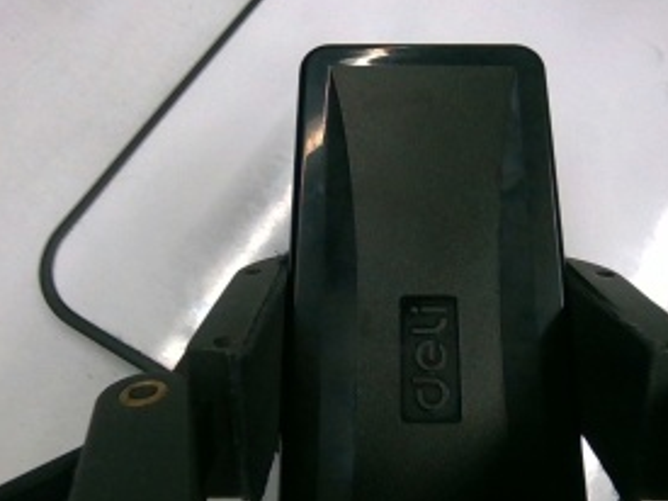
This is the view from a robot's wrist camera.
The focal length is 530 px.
**Question:** is the spot at pixel (370, 470) closer than 3 centimeters to the camera
Write 1 for yes and 0 for no.
**Answer:** 0

**Question:** How far does the spot at pixel (127, 424) sit from the paddle-shaped whiteboard at (163, 154)?
**Answer:** 11.1 centimeters

**Question:** The paddle-shaped whiteboard at (163, 154) vs the black eraser at (426, 300), which is nearer the lens?
**Answer:** The black eraser

